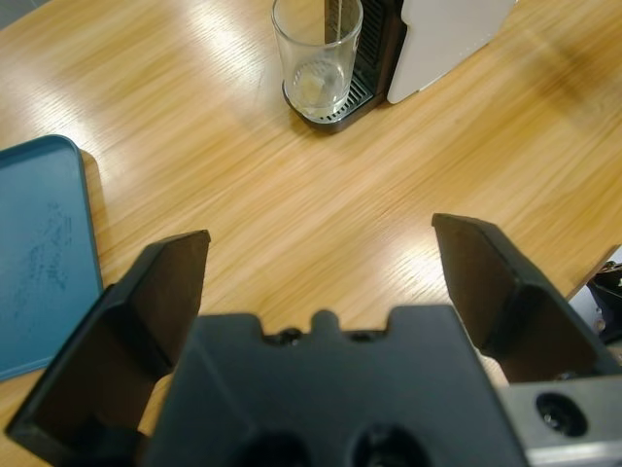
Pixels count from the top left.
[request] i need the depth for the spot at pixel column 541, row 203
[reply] around 30.7 cm
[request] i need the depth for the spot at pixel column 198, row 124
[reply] around 32.4 cm
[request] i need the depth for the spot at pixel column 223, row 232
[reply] around 29.7 cm
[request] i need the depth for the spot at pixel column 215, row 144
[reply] around 31.8 cm
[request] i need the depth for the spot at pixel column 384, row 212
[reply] around 30.4 cm
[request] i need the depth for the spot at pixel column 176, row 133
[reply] around 32.0 cm
